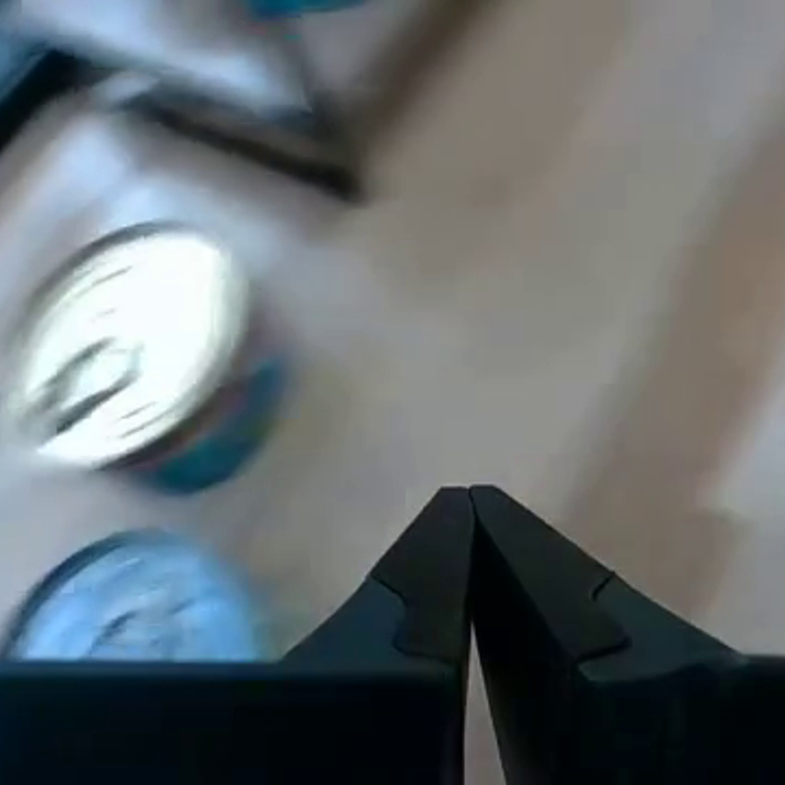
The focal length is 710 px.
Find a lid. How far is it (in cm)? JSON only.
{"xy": [131, 330], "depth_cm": 21.4}
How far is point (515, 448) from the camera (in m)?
0.207
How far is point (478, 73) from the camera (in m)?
0.274
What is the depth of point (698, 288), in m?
0.210
